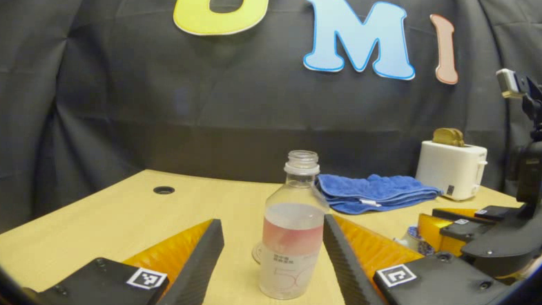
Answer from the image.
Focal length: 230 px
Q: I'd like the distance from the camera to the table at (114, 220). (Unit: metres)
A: 0.34 m.
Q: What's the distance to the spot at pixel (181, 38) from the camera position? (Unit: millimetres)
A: 561 mm.
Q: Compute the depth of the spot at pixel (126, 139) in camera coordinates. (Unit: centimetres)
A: 63 cm.
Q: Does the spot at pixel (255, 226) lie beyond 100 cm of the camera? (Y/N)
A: N.
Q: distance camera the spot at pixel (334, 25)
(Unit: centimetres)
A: 56 cm.
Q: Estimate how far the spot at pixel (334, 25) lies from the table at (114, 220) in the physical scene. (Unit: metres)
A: 0.82 m.
